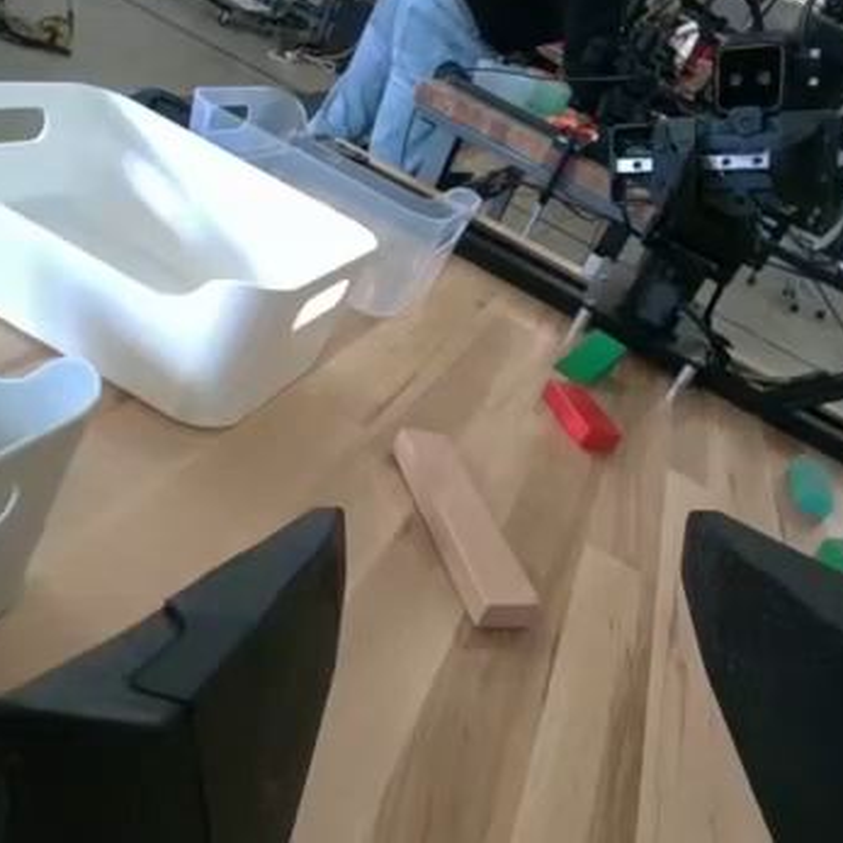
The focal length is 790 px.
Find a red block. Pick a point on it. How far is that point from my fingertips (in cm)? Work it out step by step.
Where the fingertips would meet: pixel (530, 551), depth ≈ 11.0 cm
Red block: pixel (589, 428), depth ≈ 51.2 cm
Ahead = object depth - fingertip depth = 51.2 - 11.0 = 40.2 cm
Right of the fingertips ≈ 7.6 cm
Down from the fingertips ≈ -0.9 cm
Straight-line distance = √(ahead² + right² + down²) = √(40.2² + 7.6² + (-0.9)²) = 40.9 cm
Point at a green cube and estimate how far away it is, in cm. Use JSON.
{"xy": [593, 355], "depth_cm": 62.1}
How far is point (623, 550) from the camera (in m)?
0.431
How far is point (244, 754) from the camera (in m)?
0.067
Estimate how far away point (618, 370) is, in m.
0.666
